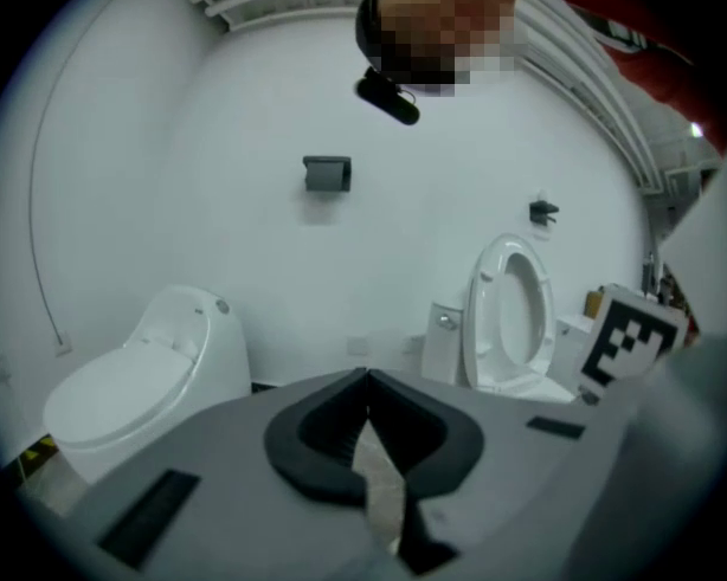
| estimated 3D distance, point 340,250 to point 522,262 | 63 centimeters |
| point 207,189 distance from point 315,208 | 56 centimeters |
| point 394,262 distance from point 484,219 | 49 centimeters |
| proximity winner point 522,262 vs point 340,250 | point 522,262 |
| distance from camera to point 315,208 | 67 centimeters |
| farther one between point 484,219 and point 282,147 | point 484,219 |
